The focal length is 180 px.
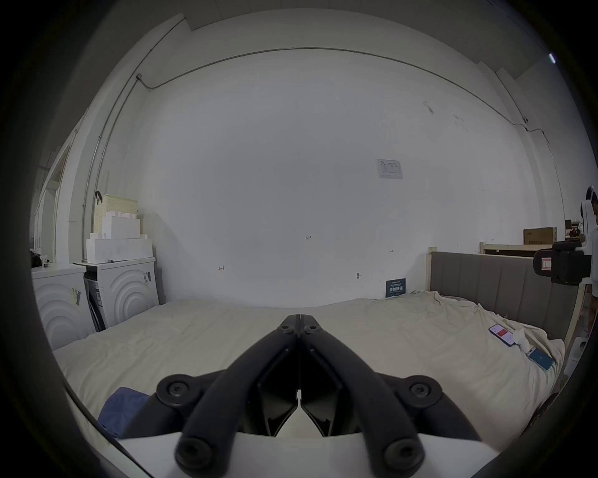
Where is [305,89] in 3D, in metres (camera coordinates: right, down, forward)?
(0.049, -1.359, 1.218)

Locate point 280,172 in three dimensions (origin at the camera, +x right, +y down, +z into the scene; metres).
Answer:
(-0.140, -0.484, 1.211)

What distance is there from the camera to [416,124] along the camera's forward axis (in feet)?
3.92

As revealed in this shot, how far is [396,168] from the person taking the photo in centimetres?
119.3

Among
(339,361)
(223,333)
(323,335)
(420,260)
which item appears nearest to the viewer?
(339,361)

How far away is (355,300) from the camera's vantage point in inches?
44.82

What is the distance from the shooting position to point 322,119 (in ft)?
3.97

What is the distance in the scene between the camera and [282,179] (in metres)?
1.21

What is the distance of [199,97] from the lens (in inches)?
48.76

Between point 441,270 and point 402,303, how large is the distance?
37.5 cm

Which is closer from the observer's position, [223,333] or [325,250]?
[223,333]

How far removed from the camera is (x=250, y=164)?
3.991 feet

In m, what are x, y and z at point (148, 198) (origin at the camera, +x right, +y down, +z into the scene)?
(-1.429, -0.390, 1.235)

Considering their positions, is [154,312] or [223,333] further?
[154,312]

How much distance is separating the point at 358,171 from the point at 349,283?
2.709ft

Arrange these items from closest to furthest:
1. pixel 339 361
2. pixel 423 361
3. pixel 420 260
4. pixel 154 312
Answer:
pixel 339 361, pixel 423 361, pixel 154 312, pixel 420 260

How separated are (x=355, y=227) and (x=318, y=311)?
62.3 centimetres

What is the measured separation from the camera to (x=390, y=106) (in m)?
1.20

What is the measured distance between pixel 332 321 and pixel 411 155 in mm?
1419

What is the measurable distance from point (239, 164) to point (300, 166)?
1.531 feet

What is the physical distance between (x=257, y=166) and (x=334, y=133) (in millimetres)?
653

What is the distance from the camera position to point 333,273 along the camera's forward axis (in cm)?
118.9

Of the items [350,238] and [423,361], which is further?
[350,238]
